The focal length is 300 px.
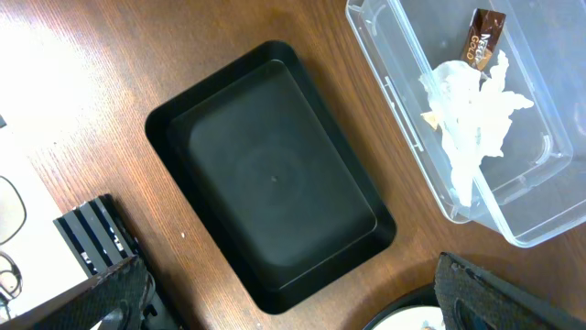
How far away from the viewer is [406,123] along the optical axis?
1.227 feet

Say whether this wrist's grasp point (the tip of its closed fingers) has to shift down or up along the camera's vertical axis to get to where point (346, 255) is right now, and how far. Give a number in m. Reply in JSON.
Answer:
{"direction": "down", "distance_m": 0.079}

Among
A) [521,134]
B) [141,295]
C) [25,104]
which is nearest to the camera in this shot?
[141,295]

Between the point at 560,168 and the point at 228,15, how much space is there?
1.520ft

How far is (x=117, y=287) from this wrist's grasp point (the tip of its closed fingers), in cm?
4.9

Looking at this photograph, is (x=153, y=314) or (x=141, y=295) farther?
(x=153, y=314)

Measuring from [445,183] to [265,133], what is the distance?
237 mm

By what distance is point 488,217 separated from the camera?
0.326 meters

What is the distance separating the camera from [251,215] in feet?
1.209

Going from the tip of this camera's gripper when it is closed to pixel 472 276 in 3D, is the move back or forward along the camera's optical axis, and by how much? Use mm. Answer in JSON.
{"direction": "back", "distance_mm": 19}

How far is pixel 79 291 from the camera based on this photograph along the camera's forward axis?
0.068m

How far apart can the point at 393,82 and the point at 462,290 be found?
326 mm

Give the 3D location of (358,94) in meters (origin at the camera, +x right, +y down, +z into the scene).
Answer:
(0.081, -0.088, 0.371)

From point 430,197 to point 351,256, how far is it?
129 millimetres

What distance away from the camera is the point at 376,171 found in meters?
0.379

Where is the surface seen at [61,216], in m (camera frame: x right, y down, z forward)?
(-0.264, 0.058, 0.334)

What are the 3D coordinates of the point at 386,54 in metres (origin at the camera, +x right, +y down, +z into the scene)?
(0.113, -0.135, 0.359)

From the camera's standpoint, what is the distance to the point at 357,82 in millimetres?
370

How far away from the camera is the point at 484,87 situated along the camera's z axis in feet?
1.151

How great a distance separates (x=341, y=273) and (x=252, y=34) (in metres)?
0.309

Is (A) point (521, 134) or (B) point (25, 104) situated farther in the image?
(A) point (521, 134)

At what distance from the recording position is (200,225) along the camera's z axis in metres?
0.365

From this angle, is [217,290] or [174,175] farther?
[217,290]

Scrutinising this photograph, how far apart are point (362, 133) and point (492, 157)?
17.6 cm

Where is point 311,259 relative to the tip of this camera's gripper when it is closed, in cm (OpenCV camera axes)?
(2.4, 8.6, 28.2)

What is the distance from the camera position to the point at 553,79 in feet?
1.221

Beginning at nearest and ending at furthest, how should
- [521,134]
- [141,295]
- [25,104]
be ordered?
[141,295], [25,104], [521,134]
